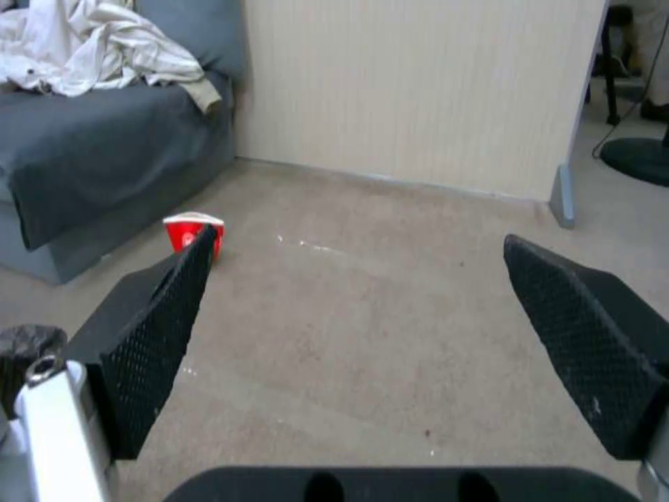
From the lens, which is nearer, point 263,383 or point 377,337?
point 263,383

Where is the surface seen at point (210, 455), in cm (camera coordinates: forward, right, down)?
(52.6, -19.5, 23.5)

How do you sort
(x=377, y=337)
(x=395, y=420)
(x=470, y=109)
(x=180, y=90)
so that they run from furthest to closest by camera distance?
(x=470, y=109) > (x=180, y=90) > (x=377, y=337) > (x=395, y=420)

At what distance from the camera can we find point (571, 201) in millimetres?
1068

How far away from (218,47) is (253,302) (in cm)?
74.5

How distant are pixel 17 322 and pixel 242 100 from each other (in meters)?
0.893

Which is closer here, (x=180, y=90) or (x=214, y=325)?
(x=214, y=325)

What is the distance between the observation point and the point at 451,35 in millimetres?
1073

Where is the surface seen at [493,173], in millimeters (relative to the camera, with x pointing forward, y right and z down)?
(1192, 553, -211)

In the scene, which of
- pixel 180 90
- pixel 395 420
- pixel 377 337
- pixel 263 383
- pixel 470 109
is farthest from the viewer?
pixel 470 109

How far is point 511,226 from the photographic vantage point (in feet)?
3.471

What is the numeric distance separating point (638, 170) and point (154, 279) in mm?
1765

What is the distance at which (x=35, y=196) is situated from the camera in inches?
27.45

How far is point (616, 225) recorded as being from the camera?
1.067 meters

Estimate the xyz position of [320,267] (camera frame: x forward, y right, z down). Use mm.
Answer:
(891, -40, 27)

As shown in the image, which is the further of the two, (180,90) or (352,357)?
(180,90)

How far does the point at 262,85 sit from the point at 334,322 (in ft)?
2.820

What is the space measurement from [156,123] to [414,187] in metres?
0.853

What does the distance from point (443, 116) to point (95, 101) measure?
104.3cm

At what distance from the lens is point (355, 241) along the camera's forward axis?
98.4 centimetres

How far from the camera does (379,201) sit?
117.2 centimetres

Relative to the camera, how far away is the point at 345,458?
1.725 ft

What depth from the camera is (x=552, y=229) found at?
1.050m
